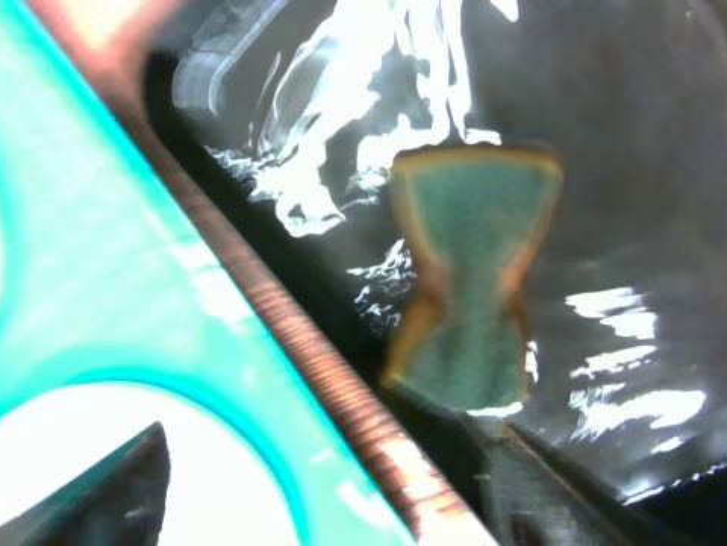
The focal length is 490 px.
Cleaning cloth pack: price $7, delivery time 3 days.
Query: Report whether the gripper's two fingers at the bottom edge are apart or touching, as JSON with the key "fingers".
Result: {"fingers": "apart"}
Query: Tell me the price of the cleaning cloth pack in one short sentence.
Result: The cleaning cloth pack costs $7.
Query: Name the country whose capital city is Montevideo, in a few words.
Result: Uruguay
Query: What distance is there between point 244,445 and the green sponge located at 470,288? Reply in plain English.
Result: About 13.9 centimeters.
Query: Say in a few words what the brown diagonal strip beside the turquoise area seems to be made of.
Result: Wood, or something wood-like
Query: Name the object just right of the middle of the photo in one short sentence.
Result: It looks like a green sponge with brownish edges, narrow in the middle.
